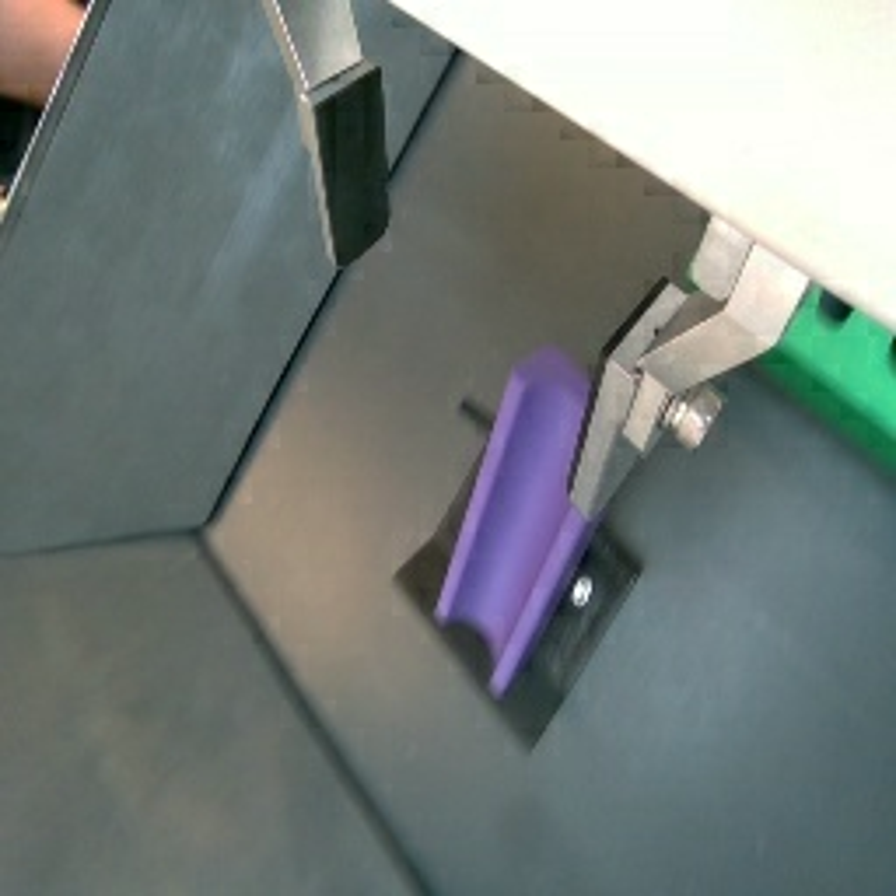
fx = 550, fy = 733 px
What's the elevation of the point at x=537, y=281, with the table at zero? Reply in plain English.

It's 0 millimetres up.

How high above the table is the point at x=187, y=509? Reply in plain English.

Its height is 18 millimetres.

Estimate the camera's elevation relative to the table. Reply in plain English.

The camera is at 368 millimetres.

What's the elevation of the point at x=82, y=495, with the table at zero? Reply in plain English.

Its height is 69 millimetres.

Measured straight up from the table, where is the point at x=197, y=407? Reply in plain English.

Its height is 38 millimetres.

